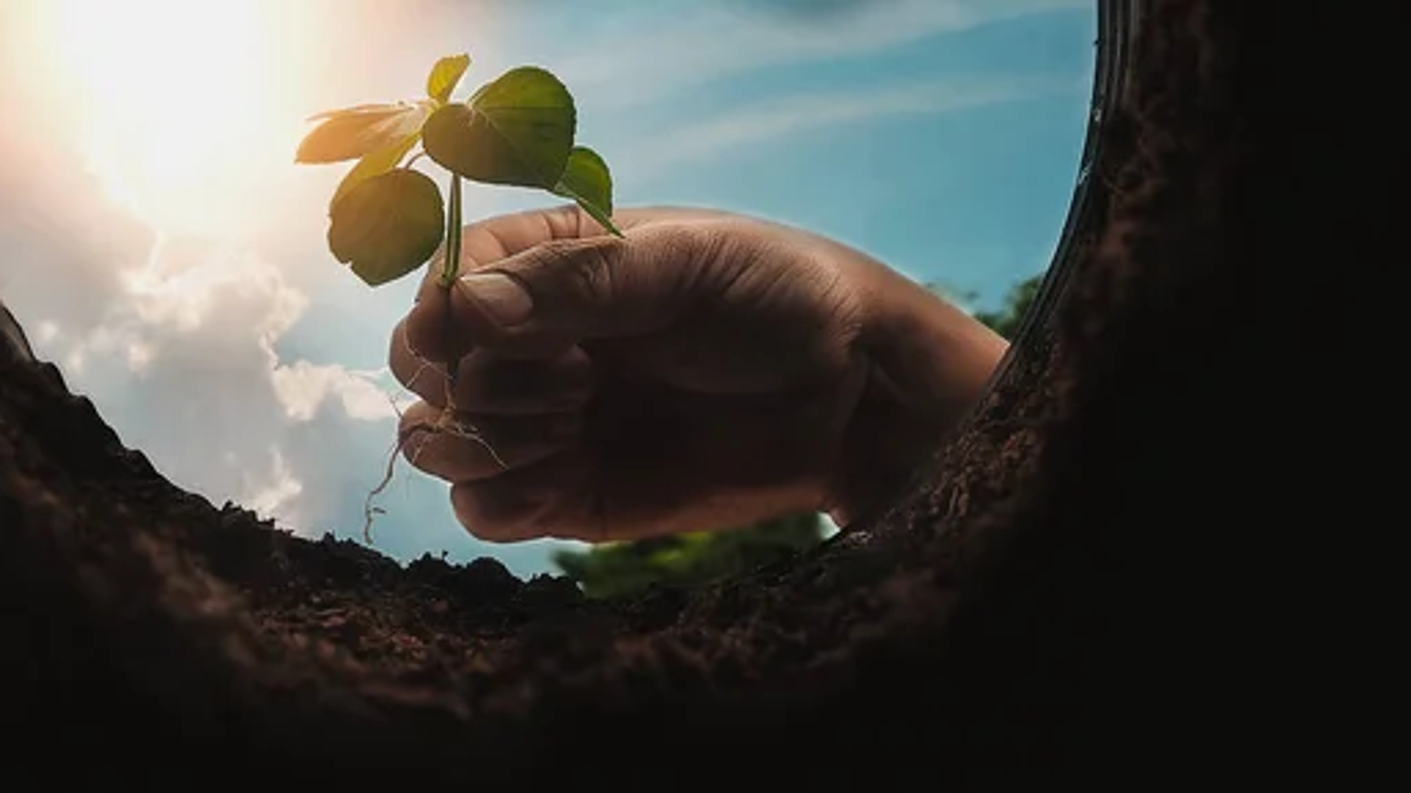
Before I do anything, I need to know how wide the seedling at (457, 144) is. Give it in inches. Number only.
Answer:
2.2
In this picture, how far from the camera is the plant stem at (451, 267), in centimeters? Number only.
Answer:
29.9
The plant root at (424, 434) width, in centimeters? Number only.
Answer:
2.7
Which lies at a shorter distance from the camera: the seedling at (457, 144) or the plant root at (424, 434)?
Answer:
seedling
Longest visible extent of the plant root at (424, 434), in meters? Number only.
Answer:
0.039
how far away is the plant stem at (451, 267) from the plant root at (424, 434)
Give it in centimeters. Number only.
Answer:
5.1
